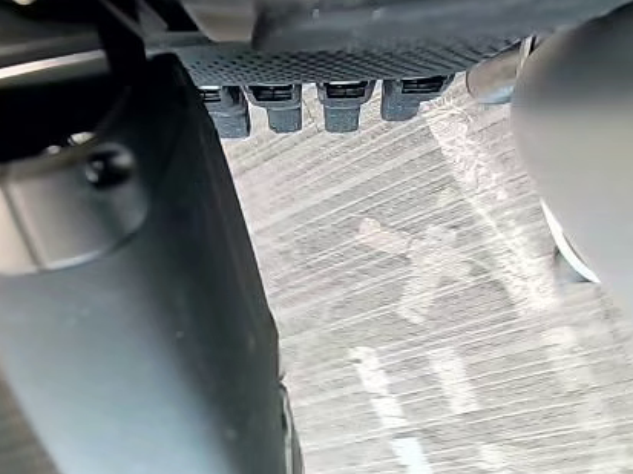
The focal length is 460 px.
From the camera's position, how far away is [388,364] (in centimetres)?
70.6

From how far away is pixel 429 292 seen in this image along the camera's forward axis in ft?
2.130

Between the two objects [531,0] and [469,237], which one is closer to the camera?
[531,0]

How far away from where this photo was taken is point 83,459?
6.1 cm

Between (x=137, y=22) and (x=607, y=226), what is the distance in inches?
5.67

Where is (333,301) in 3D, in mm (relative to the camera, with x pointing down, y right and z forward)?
(96, 26, 701)

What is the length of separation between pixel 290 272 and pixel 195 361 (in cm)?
65.1

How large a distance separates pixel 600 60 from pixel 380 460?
2.499ft

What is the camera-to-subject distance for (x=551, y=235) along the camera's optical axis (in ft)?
1.888

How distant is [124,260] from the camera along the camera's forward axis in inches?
1.93

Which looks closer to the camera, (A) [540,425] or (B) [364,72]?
(B) [364,72]

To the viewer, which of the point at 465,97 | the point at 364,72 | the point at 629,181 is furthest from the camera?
the point at 465,97

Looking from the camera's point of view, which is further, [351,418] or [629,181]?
[351,418]

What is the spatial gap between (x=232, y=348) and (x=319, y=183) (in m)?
0.590

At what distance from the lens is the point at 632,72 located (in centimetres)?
11.3

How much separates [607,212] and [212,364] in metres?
0.132

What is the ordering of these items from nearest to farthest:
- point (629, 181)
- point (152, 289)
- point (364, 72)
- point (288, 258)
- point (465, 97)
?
1. point (152, 289)
2. point (364, 72)
3. point (629, 181)
4. point (465, 97)
5. point (288, 258)

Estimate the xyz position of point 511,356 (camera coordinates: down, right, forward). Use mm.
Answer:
(161, 264, 642)

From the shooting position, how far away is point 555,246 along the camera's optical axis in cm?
57.6

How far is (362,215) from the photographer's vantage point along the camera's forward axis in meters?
0.643

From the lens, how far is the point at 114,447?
61 mm

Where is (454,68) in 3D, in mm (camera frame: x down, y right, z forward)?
(-32, 26, 87)
